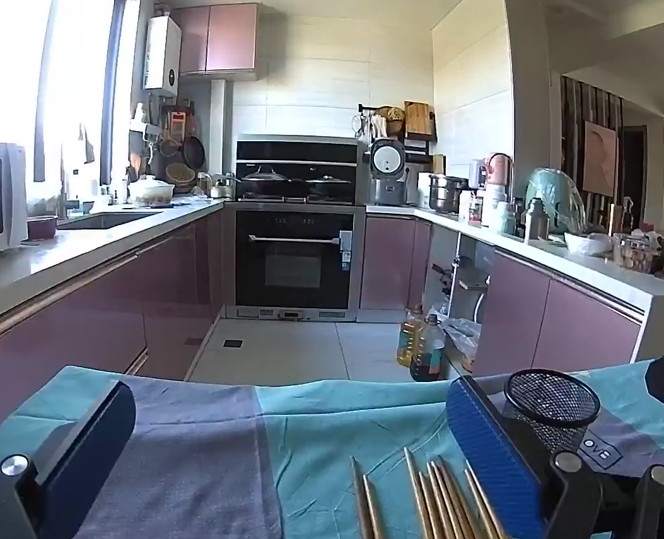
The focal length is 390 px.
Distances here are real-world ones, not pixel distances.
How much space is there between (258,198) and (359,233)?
0.671 meters

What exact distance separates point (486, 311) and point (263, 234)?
4.543 ft

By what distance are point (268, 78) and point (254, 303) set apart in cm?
161.5

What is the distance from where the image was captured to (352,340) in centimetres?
225.4

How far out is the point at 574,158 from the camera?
290.4 centimetres

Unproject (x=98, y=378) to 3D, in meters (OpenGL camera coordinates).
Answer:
(-0.244, -0.116, -0.346)

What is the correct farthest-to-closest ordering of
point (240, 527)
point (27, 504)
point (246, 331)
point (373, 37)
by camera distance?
point (373, 37)
point (246, 331)
point (240, 527)
point (27, 504)

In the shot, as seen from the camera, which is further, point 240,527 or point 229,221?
point 229,221

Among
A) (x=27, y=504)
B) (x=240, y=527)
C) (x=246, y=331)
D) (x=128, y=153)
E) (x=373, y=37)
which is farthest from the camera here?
(x=373, y=37)

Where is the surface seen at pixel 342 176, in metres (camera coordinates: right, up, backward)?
(0.079, 0.627, -2.597)

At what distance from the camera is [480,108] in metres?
2.009

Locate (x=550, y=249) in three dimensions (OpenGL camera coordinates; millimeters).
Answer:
(705, 65, -1108)

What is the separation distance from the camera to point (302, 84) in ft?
8.546

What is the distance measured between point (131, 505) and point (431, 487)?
0.209 m

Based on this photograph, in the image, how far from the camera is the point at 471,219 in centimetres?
190.1

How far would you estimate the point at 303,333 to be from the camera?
2.286m

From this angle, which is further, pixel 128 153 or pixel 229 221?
pixel 229 221

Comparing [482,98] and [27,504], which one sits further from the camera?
[482,98]

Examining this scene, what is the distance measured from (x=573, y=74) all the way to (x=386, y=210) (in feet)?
7.846

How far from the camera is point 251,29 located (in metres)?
2.255

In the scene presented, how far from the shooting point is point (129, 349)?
0.939 m

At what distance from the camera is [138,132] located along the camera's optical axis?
198.3cm

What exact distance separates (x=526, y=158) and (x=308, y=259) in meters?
1.394
